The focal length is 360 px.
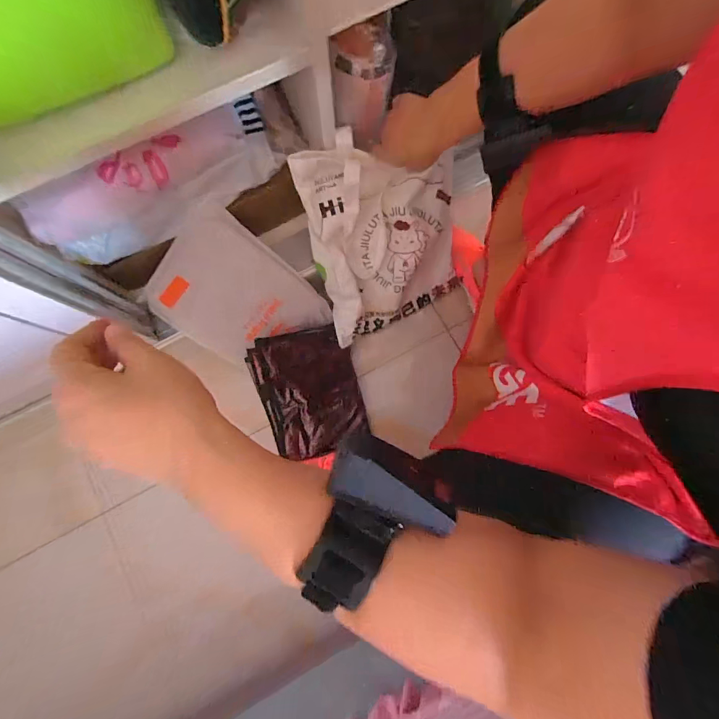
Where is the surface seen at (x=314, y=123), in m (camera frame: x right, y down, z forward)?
(-0.078, -0.406, 0.617)

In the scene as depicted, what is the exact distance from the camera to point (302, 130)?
61.6cm

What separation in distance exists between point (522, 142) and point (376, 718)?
0.636m

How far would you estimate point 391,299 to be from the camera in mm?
709

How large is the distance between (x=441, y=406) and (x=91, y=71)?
0.727 metres

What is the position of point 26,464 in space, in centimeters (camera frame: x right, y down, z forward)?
(-59.7, 18.7, 64.3)

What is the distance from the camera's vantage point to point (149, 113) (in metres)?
0.387

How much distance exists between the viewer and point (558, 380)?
1.211 ft

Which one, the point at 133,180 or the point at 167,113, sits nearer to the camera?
the point at 167,113

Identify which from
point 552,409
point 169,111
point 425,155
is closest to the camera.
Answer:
point 552,409

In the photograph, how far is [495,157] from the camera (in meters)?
0.408

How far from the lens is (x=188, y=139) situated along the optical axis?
1.613 ft

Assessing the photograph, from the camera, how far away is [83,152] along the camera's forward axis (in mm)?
379

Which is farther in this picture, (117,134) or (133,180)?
(133,180)

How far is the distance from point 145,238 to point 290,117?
30.6 cm

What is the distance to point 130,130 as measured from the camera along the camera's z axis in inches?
15.20

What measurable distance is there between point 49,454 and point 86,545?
0.188m

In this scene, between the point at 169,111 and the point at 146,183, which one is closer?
the point at 169,111

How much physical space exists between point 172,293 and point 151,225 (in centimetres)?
10.9

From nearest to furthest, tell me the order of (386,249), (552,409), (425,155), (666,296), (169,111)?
(666,296)
(552,409)
(169,111)
(425,155)
(386,249)

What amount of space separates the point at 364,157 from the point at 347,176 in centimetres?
4.1

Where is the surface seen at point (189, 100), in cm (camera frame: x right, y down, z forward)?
(-18.5, -28.0, 38.9)

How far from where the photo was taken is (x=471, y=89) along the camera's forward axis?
1.215 ft
